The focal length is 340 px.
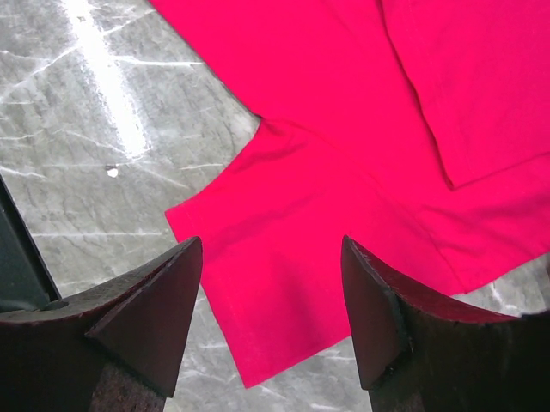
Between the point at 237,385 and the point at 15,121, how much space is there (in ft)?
0.844

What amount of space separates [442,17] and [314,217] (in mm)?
182

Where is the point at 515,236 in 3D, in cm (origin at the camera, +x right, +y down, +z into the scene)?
(19.6, 2.7, 28.2)

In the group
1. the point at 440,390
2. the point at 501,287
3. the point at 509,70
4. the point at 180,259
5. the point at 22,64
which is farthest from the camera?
the point at 501,287

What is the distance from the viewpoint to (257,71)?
0.824 ft

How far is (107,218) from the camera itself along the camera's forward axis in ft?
0.817

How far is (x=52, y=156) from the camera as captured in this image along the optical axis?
9.53 inches

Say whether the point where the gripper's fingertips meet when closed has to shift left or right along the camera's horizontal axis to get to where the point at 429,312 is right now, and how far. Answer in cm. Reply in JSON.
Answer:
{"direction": "right", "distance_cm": 3.5}

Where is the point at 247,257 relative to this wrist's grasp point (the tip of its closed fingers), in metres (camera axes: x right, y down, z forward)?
(-0.021, 0.022, 0.112)

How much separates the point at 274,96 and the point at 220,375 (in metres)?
0.221

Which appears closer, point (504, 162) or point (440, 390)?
point (440, 390)

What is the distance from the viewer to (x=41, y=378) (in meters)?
0.056

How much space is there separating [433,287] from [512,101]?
163 millimetres

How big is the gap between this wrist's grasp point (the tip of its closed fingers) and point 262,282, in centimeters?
12.3

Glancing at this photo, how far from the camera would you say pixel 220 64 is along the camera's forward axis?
0.815ft

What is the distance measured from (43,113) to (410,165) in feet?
0.908

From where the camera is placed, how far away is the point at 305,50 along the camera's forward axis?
0.254 metres

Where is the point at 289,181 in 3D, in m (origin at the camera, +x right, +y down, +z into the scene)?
(0.006, -0.017, 0.260)

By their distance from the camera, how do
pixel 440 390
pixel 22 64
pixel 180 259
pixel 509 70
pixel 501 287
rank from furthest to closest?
1. pixel 501 287
2. pixel 509 70
3. pixel 22 64
4. pixel 180 259
5. pixel 440 390

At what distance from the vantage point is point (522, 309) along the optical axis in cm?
29.0

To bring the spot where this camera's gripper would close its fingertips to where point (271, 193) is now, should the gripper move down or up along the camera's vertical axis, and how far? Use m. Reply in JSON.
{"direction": "up", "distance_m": 0.027}

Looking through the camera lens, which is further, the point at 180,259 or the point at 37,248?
the point at 37,248

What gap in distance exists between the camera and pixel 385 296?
0.279ft

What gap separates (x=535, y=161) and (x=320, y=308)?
0.215 metres

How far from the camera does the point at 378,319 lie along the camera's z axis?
0.090 metres

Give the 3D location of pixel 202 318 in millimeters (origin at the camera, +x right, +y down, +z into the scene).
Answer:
(-62, 88, 261)

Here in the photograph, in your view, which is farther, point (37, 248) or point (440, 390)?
point (37, 248)
